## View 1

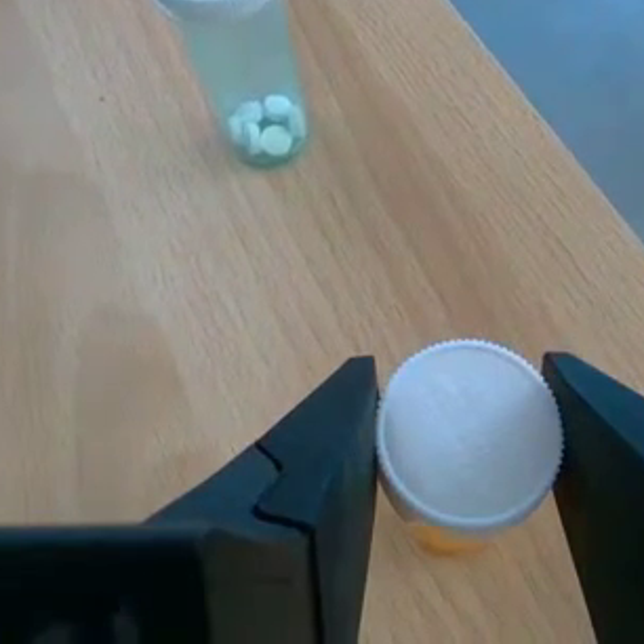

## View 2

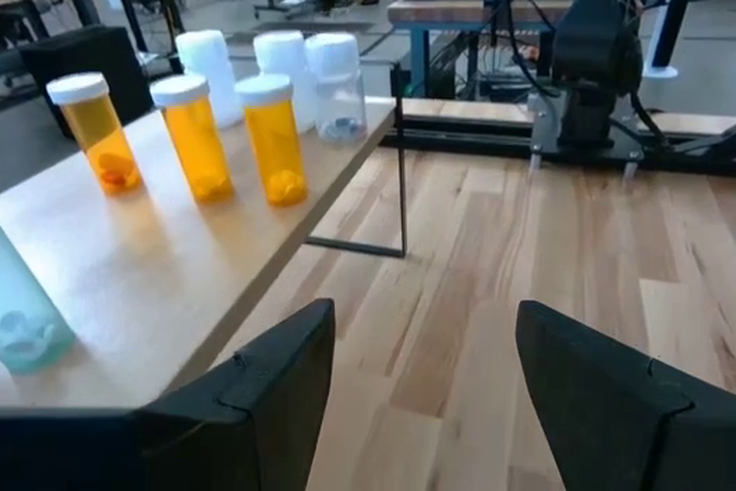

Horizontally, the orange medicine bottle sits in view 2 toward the left.
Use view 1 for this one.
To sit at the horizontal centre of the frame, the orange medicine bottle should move left.
